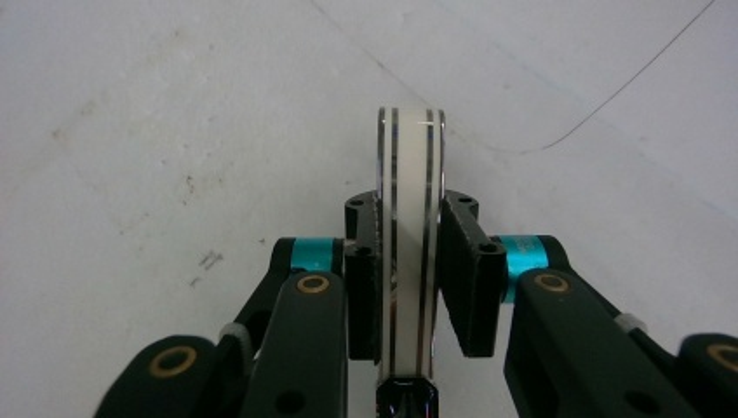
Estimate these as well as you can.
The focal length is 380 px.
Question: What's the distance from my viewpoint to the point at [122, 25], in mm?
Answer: 177 millimeters

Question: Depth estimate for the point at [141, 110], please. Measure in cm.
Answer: 16.3 centimeters

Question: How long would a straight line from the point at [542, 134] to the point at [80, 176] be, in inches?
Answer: 7.3 inches

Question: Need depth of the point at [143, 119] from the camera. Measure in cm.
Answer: 16.2 centimeters

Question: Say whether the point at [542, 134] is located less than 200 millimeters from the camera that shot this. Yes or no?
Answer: Yes

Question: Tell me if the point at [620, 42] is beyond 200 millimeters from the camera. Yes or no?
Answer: No

